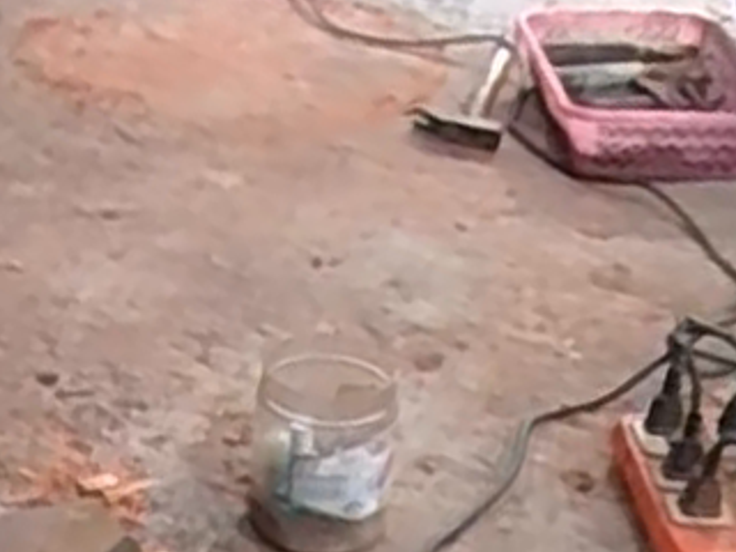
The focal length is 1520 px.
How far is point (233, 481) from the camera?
3.401 feet

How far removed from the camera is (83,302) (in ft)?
3.989

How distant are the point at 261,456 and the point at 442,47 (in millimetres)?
815

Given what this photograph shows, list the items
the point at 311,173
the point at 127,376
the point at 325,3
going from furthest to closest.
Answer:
the point at 325,3
the point at 311,173
the point at 127,376

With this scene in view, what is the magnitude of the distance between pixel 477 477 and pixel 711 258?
0.431 m

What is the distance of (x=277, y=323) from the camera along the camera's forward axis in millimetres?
1203

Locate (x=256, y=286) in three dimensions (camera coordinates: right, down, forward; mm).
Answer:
(-93, 9, 1271)

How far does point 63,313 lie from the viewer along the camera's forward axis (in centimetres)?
119.6

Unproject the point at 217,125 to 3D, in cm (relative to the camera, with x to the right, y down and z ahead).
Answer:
(-15.1, -15.1, 152.2)

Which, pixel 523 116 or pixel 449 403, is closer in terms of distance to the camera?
pixel 449 403

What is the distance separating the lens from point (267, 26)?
5.833 ft

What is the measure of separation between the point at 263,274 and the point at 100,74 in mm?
458

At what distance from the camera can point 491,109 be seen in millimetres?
1689

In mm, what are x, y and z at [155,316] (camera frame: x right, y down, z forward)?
(-171, 33, 1221)

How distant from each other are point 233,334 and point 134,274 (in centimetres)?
12.6

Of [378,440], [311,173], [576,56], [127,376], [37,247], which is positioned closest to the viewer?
[378,440]

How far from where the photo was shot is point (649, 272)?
53.81 inches

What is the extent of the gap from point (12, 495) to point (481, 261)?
52.0cm

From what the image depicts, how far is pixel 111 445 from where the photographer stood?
1059 mm

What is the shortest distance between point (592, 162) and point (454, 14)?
400mm

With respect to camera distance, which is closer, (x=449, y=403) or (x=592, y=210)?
(x=449, y=403)

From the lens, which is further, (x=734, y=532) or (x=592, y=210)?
(x=592, y=210)

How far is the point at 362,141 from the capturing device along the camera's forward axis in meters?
1.557
